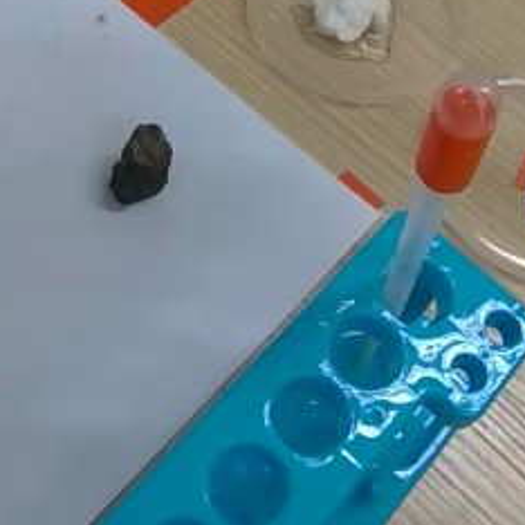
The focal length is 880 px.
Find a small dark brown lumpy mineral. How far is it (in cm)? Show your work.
Position in the image: (142, 171)
Endpoints: (123, 205), (163, 133)
Span in the image = √((163 - 123)² + (205 - 133)²) = 82 px
True span ≈ 3.0 cm
Distance = focal length × true span / span in the image = 880 × 3.0 / 82 = 32.2 cm
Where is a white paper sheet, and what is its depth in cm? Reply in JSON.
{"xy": [19, 339], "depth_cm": 29.0}
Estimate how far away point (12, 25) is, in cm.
35.2
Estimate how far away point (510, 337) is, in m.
0.300
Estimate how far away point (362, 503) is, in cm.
26.9
